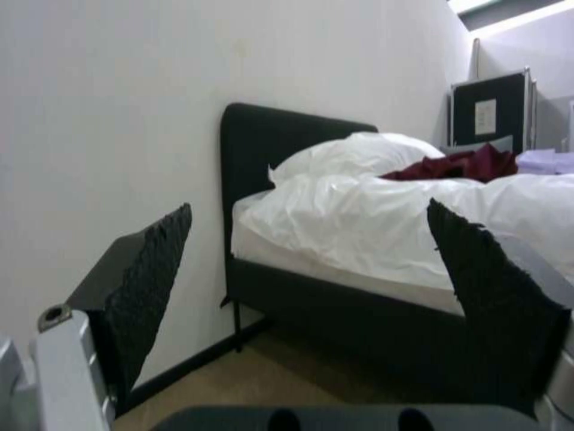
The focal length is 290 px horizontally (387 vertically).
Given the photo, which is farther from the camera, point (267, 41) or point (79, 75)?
point (267, 41)

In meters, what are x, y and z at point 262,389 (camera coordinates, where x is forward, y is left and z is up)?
(1.016, 0.091, -0.455)

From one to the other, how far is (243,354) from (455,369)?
0.81m

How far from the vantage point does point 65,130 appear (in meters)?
0.83

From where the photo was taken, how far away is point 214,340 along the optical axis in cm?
121.6

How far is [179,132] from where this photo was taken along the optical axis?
1077mm

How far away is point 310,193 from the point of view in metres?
0.97

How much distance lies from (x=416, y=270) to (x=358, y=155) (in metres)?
0.51

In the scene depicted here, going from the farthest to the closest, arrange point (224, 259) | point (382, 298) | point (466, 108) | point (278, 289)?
point (466, 108) > point (224, 259) > point (278, 289) > point (382, 298)

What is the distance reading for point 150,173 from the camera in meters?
1.01

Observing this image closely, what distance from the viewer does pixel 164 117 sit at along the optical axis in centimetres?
103.3

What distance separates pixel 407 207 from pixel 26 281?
1.01 metres

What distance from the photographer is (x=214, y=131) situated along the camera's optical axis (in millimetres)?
1183

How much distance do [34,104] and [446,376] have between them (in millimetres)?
1169

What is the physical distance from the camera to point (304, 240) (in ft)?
2.98

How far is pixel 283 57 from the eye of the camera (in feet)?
4.70

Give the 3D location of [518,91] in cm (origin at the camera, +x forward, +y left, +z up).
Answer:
(296.2, -235.9, 95.7)

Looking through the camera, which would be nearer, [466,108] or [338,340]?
[338,340]

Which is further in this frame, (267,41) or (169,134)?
(267,41)

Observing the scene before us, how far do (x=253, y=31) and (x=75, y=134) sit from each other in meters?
0.78

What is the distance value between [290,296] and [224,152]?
530mm

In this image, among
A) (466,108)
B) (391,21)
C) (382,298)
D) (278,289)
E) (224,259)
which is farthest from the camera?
(466,108)

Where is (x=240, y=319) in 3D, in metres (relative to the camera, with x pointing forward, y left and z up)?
(1.299, 0.212, -0.346)
